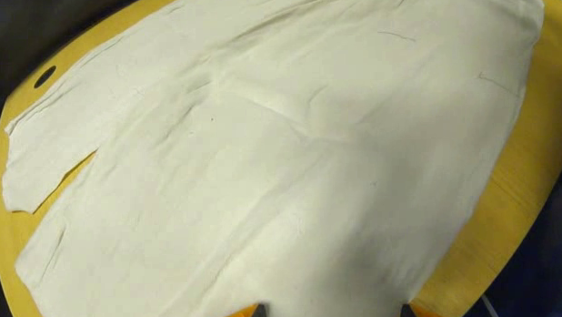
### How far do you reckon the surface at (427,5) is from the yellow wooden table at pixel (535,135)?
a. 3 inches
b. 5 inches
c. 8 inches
c. 8 inches

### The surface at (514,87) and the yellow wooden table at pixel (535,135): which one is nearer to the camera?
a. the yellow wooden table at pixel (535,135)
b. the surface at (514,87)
a. the yellow wooden table at pixel (535,135)

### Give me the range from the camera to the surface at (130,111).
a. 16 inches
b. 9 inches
b. 9 inches

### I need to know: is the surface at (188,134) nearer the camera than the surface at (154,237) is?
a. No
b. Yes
a. No

